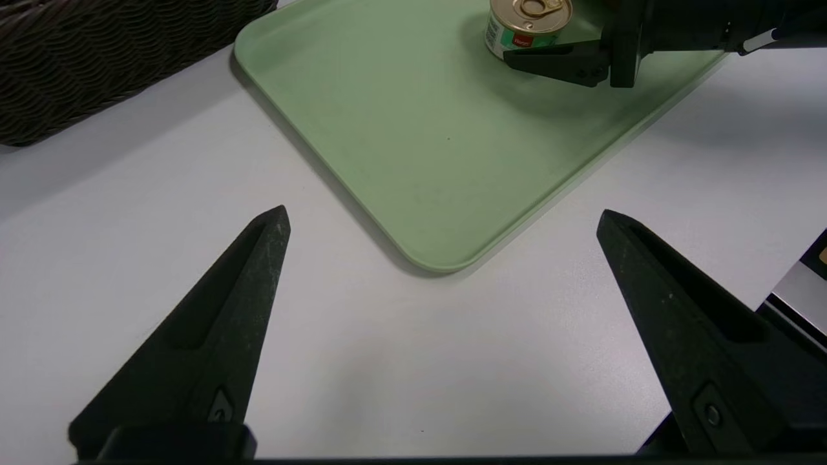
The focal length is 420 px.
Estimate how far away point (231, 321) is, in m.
0.080
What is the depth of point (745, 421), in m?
0.069
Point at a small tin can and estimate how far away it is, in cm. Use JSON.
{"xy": [526, 21], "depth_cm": 32.5}
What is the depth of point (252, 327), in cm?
9.2
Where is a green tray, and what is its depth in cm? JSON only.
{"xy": [455, 137], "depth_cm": 31.8}
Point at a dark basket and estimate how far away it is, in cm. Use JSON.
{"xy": [87, 49], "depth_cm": 26.3}
